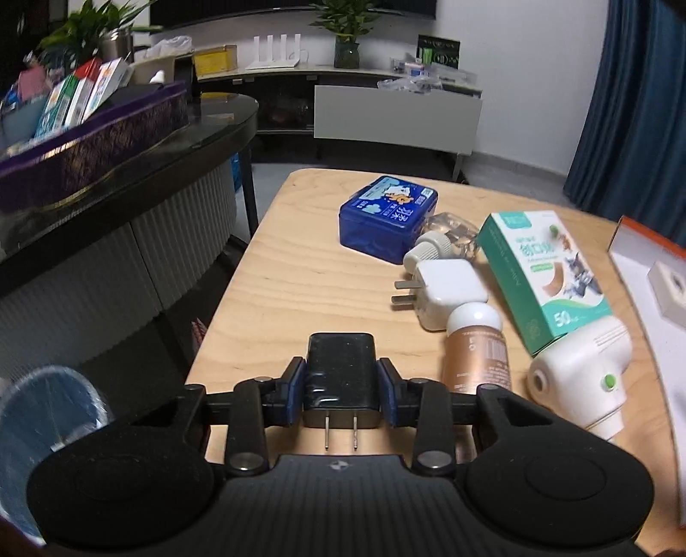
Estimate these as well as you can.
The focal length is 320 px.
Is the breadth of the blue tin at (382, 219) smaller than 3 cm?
no
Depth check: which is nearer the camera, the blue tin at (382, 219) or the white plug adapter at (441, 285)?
white plug adapter
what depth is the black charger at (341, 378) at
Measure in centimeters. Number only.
13.9
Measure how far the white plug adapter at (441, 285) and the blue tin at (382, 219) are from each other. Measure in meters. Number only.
0.072
